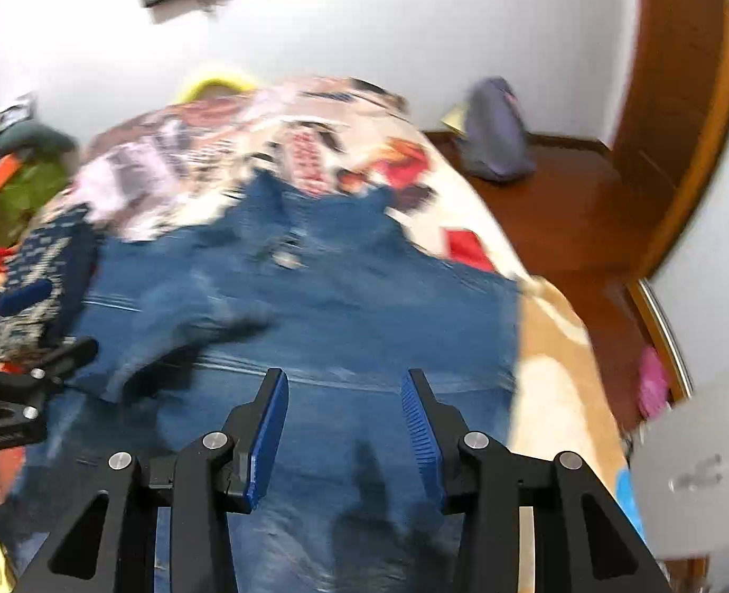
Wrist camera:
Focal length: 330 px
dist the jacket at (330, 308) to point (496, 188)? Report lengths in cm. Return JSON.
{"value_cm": 117.8}
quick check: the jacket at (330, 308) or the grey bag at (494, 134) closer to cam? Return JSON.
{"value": "jacket"}
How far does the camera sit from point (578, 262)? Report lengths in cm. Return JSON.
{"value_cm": 97.4}
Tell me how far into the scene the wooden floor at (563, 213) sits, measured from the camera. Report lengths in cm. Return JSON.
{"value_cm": 112.8}
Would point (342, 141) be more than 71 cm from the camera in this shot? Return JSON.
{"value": false}
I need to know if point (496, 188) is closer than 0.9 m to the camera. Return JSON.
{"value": false}
